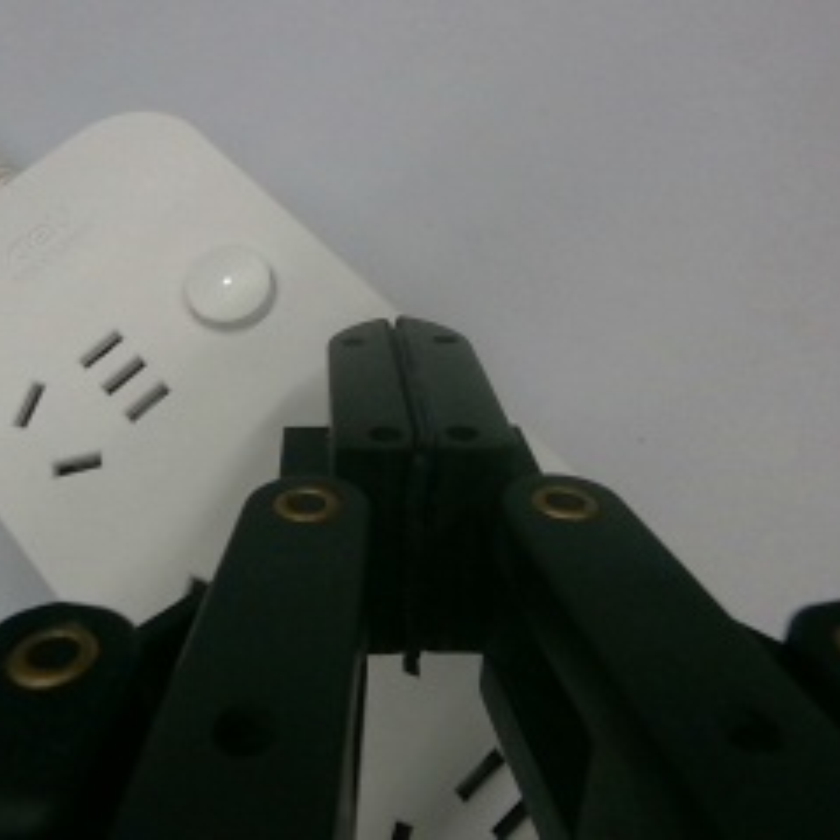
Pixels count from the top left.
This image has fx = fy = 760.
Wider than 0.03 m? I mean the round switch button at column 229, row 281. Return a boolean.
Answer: False
